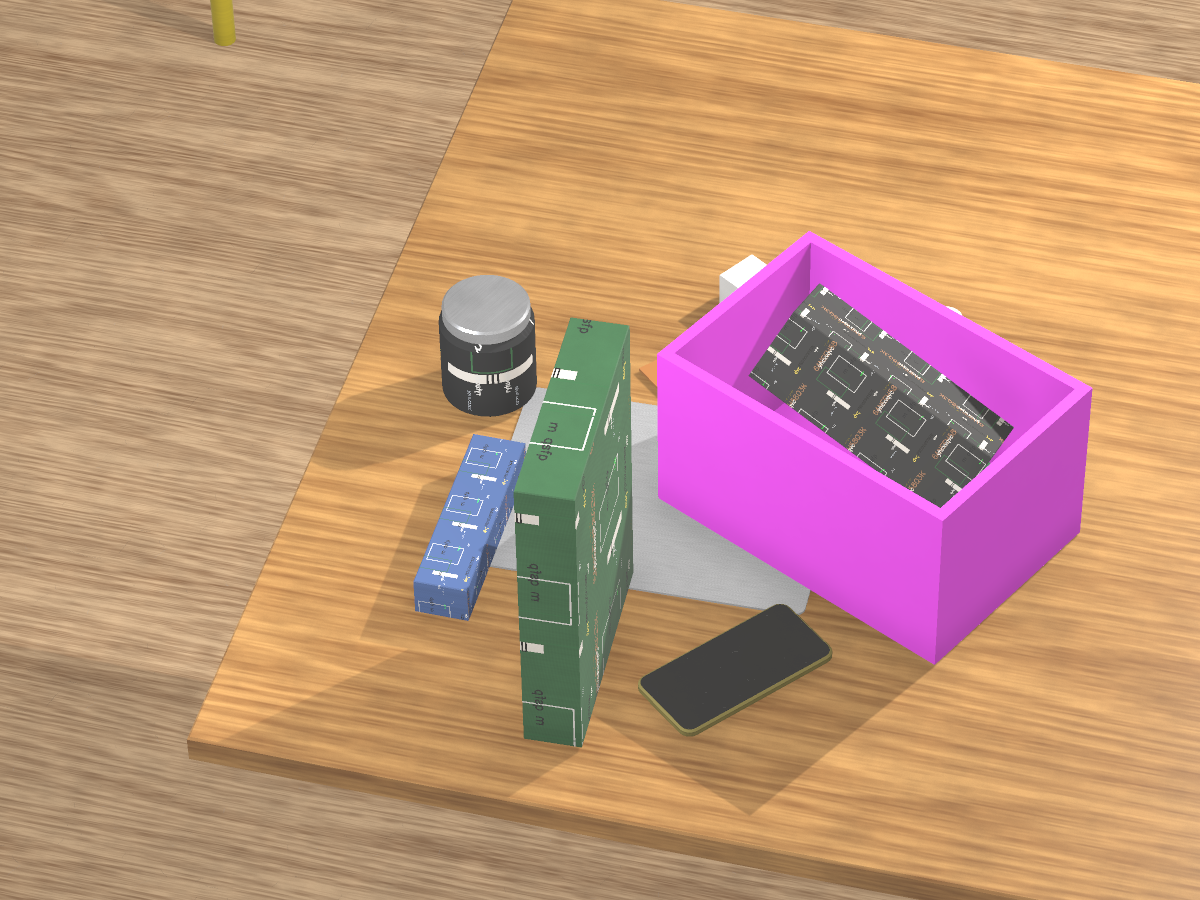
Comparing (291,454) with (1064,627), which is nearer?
(1064,627)

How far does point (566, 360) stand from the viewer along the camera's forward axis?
3.510 meters

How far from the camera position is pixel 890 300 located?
374.8 cm

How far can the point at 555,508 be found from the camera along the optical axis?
341.1 cm

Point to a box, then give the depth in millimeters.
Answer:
[879,399], 3650 millimeters

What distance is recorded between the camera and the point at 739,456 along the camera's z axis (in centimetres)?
368.5

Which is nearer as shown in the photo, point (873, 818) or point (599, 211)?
point (873, 818)

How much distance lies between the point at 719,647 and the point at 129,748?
50.06 inches

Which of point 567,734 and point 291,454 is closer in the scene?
point 567,734

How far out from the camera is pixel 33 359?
5.209 meters

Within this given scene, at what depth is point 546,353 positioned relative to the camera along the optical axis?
12.913 ft

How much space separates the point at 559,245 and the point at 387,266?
4.251 ft

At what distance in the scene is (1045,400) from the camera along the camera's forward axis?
12.077 ft

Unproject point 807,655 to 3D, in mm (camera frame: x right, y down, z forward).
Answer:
(171, 169, 3659)

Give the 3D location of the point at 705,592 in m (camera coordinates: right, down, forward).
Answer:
(0.089, 0.120, 3.723)

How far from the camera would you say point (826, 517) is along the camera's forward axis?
11.969 ft

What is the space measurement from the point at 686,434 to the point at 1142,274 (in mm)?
521

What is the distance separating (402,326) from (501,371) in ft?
0.542
